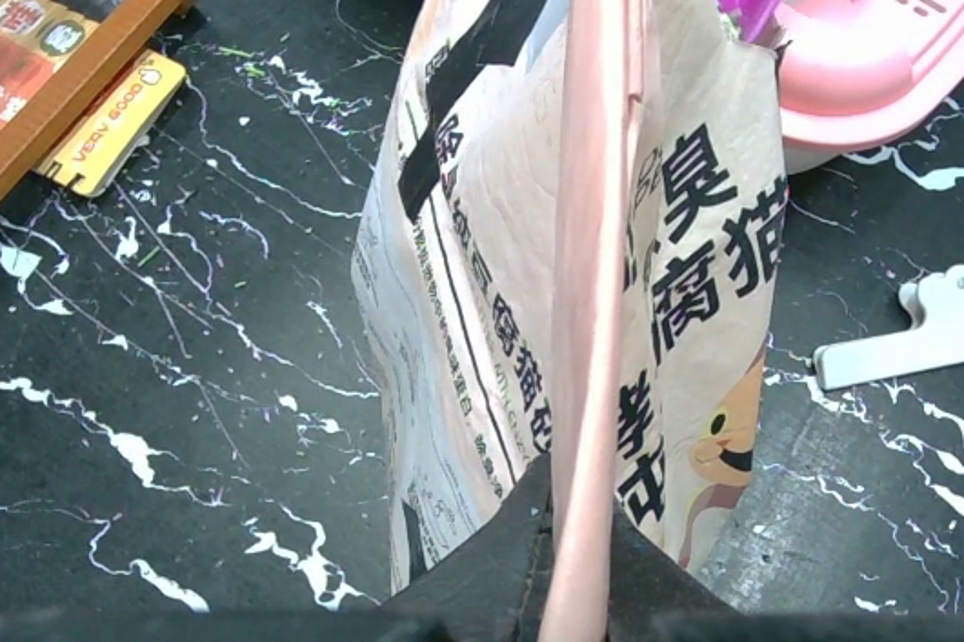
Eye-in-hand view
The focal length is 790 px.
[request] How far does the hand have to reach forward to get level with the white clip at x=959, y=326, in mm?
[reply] approximately 179 millimeters
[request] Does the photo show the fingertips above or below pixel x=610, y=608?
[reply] above
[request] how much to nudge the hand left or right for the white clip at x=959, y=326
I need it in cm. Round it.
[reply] right 18 centimeters
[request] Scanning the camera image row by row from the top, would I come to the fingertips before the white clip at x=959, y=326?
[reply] no
